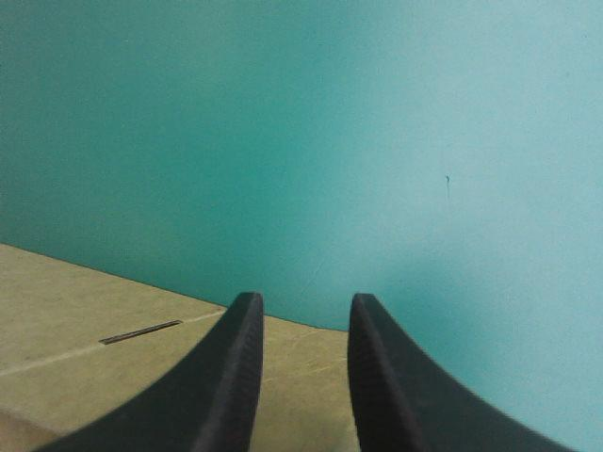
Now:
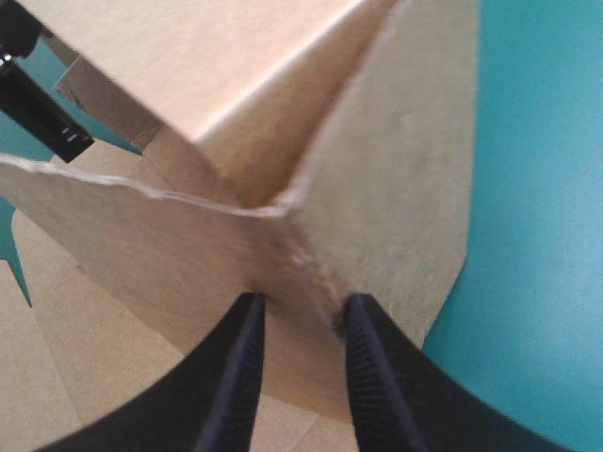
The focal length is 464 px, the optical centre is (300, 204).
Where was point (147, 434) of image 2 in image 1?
on the gripper
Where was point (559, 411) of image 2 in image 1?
out of view
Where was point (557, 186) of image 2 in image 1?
hidden
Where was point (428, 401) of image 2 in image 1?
on the gripper
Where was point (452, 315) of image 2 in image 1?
out of view
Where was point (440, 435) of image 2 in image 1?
on the gripper
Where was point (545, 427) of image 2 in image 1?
out of view
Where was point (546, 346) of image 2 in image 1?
out of view
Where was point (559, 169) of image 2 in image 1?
hidden
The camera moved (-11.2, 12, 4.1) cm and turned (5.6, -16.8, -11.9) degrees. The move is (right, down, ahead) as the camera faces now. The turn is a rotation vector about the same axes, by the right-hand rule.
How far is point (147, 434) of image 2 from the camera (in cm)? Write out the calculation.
Match in image 1: it moves with the camera, so can't triangulate
Depth ≈ 6.2 cm
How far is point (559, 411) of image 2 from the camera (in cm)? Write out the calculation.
Match in image 1: out of view, so can't triangulate
Depth ≈ 21.2 cm
